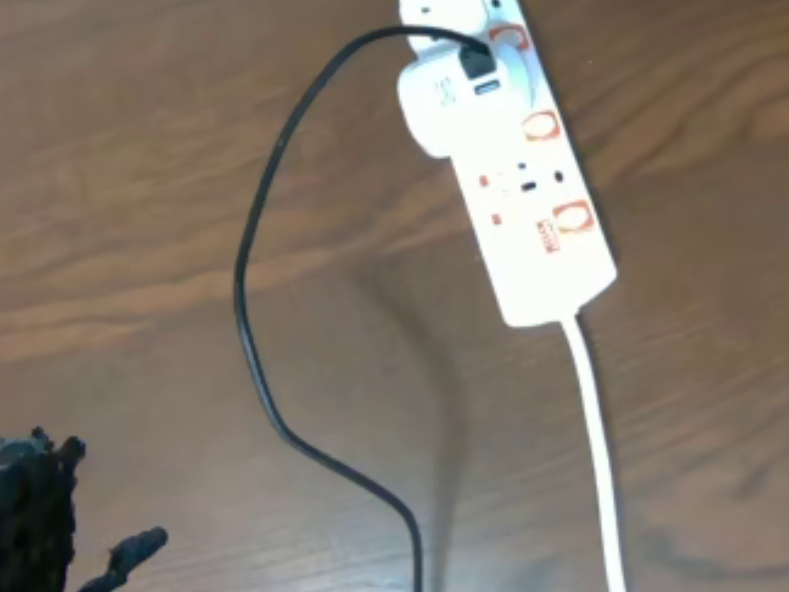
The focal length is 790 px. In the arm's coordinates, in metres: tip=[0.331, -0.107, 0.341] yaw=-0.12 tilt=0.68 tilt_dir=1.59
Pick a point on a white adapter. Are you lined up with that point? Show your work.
White adapter: pixel (483, 118)
Where the gripper would land, going straight down: (508, 412)
Offset right in the image ≈ -0.009 m
Offset up in the image ≈ 0.149 m
Image right, in the arm's axes = (cos(yaw), sin(yaw)) = (cos(-0.12), sin(-0.12)) = (0.993, -0.120)
Image up, in the arm's axes = (-sin(yaw), cos(yaw)) = (0.120, 0.993)
Move = offset right * image right + offset up * image up = -0.009 * (0.993, -0.120) + 0.149 * (0.120, 0.993) = (0.009, 0.149) m
New position = tip + move = (0.331, -0.107) + (0.009, 0.149) = (0.340, 0.042) m
Length of the move = sqrt(0.009^2 + 0.149^2) = 0.149 m
Lined up (within 0.02 m)? 0.149 >= 0.02, so no
